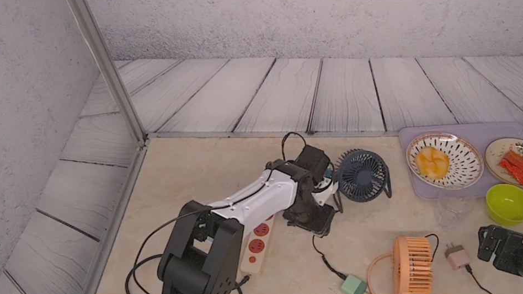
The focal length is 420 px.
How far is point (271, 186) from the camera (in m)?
0.68
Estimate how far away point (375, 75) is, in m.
1.12
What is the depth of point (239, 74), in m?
1.11
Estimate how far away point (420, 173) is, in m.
1.11
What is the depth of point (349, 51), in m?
1.06
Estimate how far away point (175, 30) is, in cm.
101.9
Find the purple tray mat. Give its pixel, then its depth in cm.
(484, 135), 122.0 cm
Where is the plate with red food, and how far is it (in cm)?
(513, 161), 113.1 cm
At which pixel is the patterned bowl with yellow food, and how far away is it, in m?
(444, 160), 1.122 m
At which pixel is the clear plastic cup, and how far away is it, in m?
(453, 207), 1.038 m
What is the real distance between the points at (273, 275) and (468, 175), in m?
0.58
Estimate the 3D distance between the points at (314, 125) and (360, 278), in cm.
50.5
